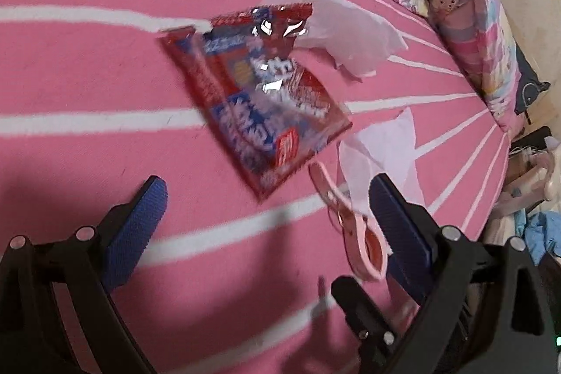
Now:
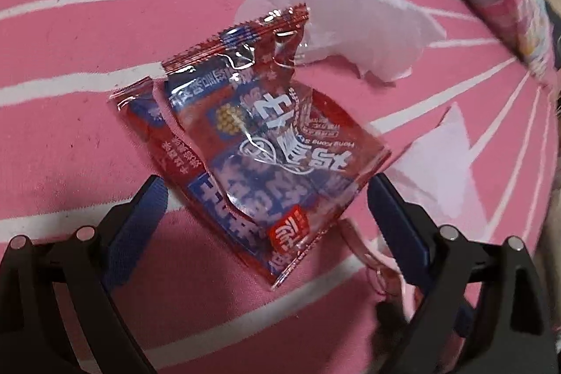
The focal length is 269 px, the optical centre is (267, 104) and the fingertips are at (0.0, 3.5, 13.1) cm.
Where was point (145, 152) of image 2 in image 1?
[181, 78]
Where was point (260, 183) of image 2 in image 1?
[260, 120]
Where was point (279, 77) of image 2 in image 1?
[279, 53]
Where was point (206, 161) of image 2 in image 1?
[224, 96]
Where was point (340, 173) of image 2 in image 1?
[315, 128]
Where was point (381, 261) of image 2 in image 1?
[342, 203]
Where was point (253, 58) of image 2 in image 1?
[269, 32]
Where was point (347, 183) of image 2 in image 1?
[320, 137]
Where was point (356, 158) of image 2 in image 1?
[328, 119]
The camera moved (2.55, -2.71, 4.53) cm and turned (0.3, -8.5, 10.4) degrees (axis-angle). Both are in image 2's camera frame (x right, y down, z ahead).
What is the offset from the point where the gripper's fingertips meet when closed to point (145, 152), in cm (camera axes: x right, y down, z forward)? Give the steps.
In image 1: (181, 78)
Lens distortion: too large to triangulate
Depth ≈ 11.1 cm
Right of the camera ≈ -5.5 cm
Down from the camera ≈ 2.2 cm
From the fingertips = (right, down, depth) - fingertips = (-5.5, 2.2, 11.1) - (0.0, 3.5, 13.1) = (-5.5, -1.3, -2.0) cm
Is that point where the fingertips would close? no
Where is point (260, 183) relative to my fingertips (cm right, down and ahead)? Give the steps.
In image 1: (260, 120)
Lens distortion: small
With the camera's turn undone = (260, 120) rotated by (-0.3, 8.5, -10.4) degrees = (303, 119)
Parallax in y = 119 - 183 = -64 px
Pixels from centre = 119 - 104 = 15 px
Depth = (focal length × move down - pixels from centre × move ahead) / parallax = (269 × (-2.71) - 15 × 4.53) / (-64) = (-728.99 - 67.95) / (-64) = -796.94 / (-64) = 12.5 cm
Right of the camera = (x - centre x) × depth / focal length = (260 - 267) × 12.5 / 269 = -0.3 cm
Down from the camera = (y - centre y) × depth / focal length = (183 - 104) × 12.5 / 269 = 3.7 cm
From the fingertips = (right, down, depth) - fingertips = (-0.3, 3.7, 12.5) - (0.0, 3.5, 13.1) = (-0.3, 0.2, -0.6) cm
Is that point where the fingertips would close? yes
